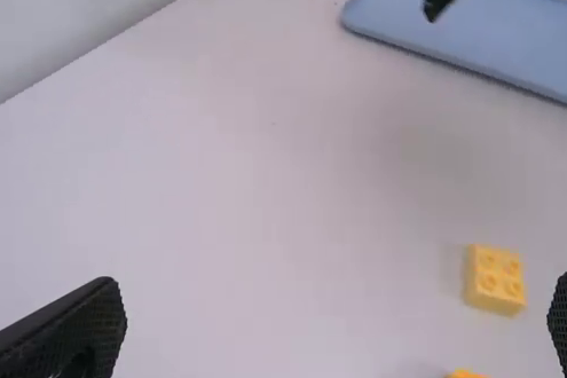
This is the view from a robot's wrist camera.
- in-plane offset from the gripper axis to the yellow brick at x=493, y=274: right by 103mm, then down by 137mm
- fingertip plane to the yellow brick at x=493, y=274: 154mm
